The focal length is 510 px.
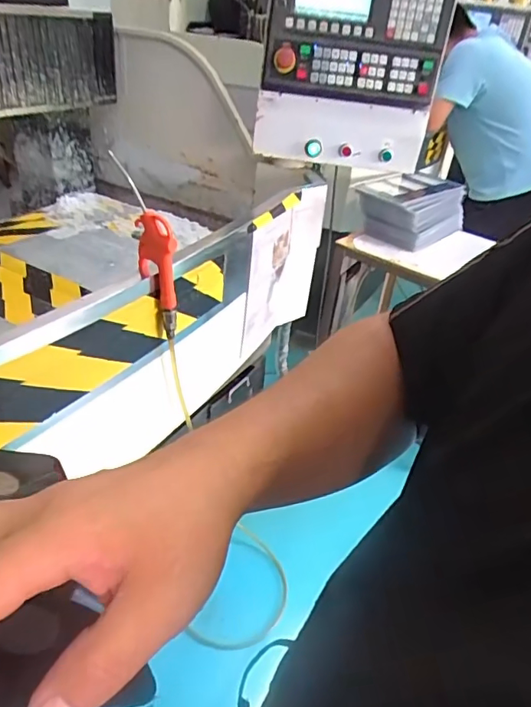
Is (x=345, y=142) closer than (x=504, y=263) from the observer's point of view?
No

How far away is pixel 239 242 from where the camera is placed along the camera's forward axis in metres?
0.918

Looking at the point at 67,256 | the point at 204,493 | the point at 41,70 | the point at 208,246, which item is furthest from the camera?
the point at 41,70

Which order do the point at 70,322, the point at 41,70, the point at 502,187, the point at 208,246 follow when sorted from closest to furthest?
the point at 70,322, the point at 208,246, the point at 41,70, the point at 502,187

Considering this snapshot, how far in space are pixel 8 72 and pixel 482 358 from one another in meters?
1.485

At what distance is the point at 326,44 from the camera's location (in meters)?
1.125

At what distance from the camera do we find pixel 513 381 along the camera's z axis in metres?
0.229

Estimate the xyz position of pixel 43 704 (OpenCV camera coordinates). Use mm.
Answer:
(-79, 124, 177)

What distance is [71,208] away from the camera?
127.5 cm

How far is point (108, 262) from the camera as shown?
1.069m

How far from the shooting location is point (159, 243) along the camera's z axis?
70.6cm

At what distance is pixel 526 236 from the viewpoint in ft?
0.944

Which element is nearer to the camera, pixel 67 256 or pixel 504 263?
pixel 504 263

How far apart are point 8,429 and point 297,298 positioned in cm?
84.7

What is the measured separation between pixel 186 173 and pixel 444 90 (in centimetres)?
112.1

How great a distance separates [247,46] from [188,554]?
219.0cm

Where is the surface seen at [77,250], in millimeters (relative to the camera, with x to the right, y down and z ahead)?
(-421, -229, 1128)

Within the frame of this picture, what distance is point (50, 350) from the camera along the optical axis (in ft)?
1.984

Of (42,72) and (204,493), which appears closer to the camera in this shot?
(204,493)

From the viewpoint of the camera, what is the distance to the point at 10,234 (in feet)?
3.745

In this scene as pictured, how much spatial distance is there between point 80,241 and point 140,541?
1.087 metres

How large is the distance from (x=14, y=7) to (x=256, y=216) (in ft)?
3.031

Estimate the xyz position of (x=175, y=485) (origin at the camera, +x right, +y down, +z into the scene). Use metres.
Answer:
(-0.039, 0.056, 0.218)
